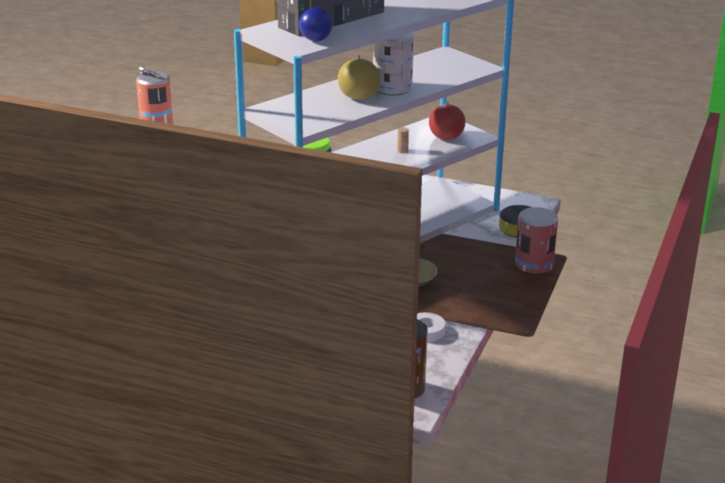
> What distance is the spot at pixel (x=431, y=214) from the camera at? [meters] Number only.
2.47
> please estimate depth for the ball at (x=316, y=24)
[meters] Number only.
2.03
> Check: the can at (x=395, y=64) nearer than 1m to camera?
No.
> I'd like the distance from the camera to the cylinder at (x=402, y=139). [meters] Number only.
2.36
